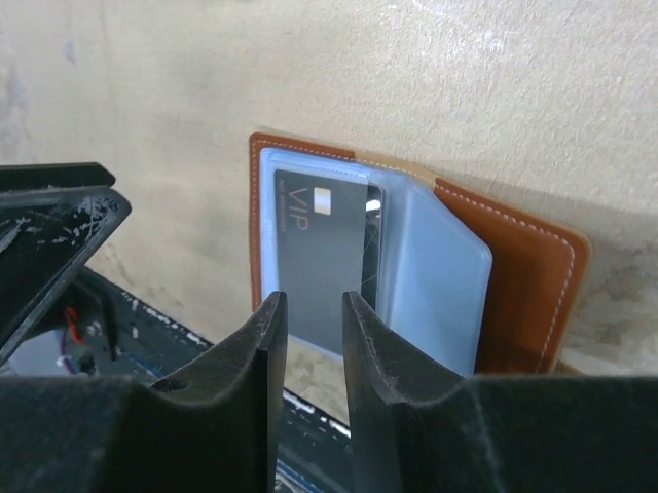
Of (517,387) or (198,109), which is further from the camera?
(198,109)

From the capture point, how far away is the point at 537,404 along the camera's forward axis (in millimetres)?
33

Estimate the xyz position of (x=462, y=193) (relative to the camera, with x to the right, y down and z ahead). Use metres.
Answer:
(0.046, -0.018, 0.155)

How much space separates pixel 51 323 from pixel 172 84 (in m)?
0.295

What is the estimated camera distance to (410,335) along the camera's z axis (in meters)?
0.178

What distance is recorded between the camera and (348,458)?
0.249m

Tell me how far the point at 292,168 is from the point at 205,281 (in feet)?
0.413

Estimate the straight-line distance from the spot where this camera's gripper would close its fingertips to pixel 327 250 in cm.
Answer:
4.9

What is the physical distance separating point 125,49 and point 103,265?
0.624 feet

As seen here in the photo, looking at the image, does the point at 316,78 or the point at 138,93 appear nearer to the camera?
the point at 316,78

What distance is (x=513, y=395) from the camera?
3.3cm

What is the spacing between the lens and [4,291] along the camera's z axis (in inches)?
5.85

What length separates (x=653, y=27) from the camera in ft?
0.388

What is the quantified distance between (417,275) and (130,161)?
0.221 m

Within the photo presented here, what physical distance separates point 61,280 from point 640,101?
0.192 m

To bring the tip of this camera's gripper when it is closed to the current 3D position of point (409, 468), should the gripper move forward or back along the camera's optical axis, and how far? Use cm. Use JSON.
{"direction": "back", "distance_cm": 9.3}

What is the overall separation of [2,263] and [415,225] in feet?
0.472

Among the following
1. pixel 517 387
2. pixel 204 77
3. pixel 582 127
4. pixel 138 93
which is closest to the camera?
pixel 517 387

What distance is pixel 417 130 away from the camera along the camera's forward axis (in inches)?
6.57

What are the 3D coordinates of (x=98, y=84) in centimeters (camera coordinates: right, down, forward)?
(-15.2, -10.7, 29.0)

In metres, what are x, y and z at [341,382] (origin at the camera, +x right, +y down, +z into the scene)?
(0.007, 0.072, 0.236)

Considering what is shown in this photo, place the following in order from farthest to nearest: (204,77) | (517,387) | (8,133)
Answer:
(8,133) > (204,77) > (517,387)

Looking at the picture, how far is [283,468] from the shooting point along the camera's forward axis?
0.958ft

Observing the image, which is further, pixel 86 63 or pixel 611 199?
pixel 86 63

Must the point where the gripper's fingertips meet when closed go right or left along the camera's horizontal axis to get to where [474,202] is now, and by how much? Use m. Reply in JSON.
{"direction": "right", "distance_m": 0.054}

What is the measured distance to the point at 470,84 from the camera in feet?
0.494

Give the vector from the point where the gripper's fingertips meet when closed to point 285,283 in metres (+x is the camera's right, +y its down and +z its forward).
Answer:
(-0.017, 0.001, 0.070)
